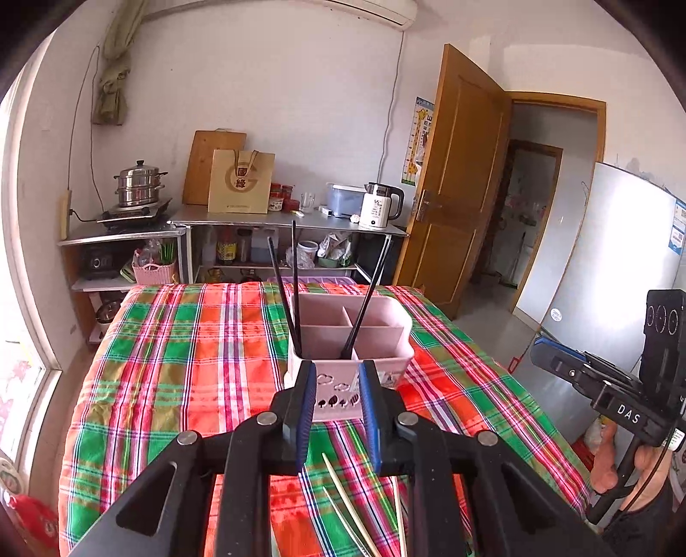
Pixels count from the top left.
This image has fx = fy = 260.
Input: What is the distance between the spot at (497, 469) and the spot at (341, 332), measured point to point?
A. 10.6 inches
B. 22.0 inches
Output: A. 10.6 inches
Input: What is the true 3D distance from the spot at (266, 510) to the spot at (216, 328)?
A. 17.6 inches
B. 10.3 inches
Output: A. 17.6 inches
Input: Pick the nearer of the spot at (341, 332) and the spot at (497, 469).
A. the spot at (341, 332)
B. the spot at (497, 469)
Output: B. the spot at (497, 469)
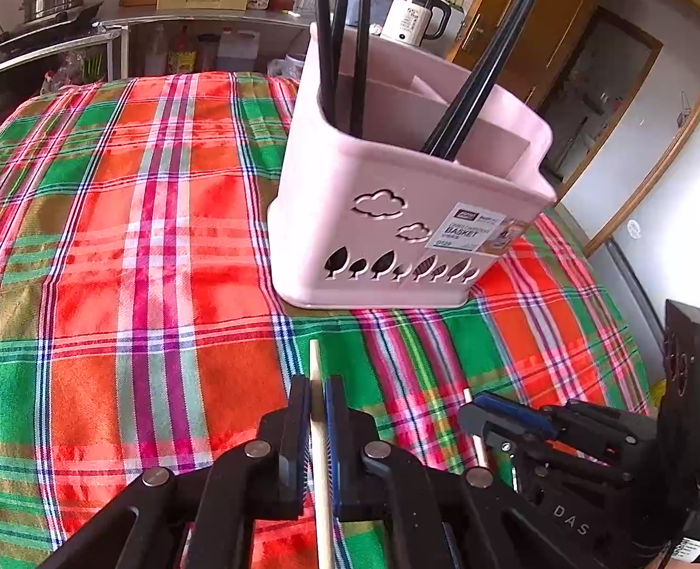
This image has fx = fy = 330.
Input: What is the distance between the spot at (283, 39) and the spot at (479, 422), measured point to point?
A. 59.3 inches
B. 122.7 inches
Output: A. 59.3 inches
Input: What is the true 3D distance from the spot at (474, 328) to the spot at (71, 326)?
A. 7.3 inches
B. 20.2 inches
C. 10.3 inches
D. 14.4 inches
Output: C. 10.3 inches
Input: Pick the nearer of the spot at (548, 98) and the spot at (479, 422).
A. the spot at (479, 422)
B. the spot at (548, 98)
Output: A. the spot at (479, 422)
